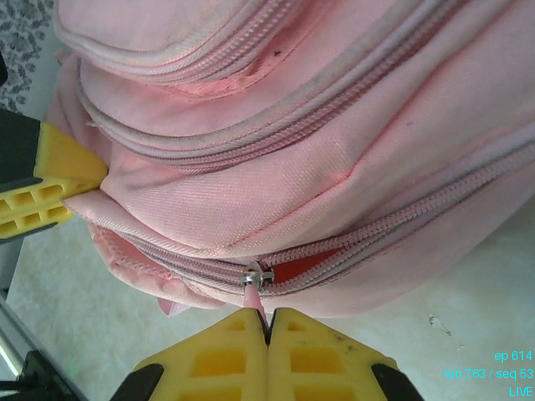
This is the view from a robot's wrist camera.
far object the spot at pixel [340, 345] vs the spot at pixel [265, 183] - the spot at pixel [265, 183]
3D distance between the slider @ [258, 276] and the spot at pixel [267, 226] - 0.8 in
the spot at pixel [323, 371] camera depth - 2.8 in
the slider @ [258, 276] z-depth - 4.2 in
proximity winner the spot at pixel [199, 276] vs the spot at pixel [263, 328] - the spot at pixel [263, 328]
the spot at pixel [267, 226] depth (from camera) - 3.9 in
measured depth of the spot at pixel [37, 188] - 6.2 in
